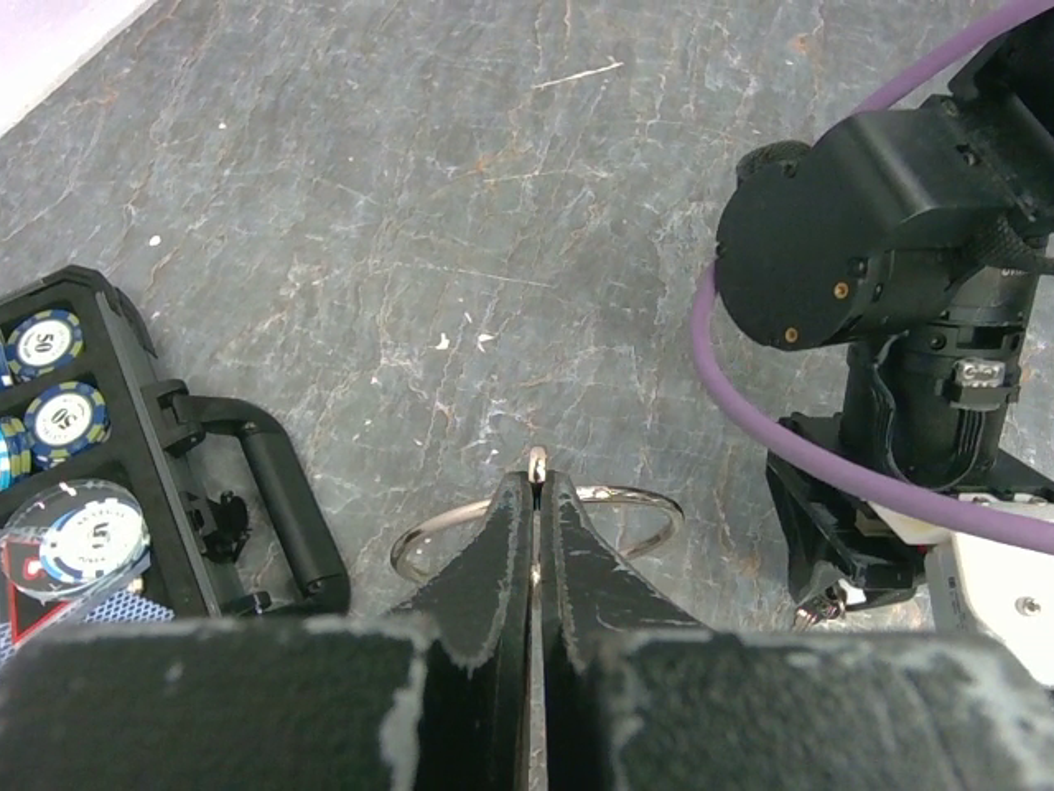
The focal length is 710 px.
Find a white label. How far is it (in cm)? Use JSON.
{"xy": [66, 412], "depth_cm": 34.9}
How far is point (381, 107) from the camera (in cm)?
49.7
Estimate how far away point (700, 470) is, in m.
0.401
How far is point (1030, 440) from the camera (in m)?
0.410
